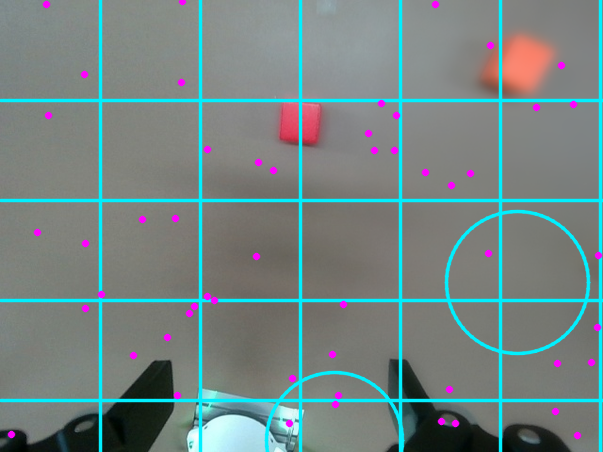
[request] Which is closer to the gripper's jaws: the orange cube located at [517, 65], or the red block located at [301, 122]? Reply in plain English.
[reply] closer: the red block
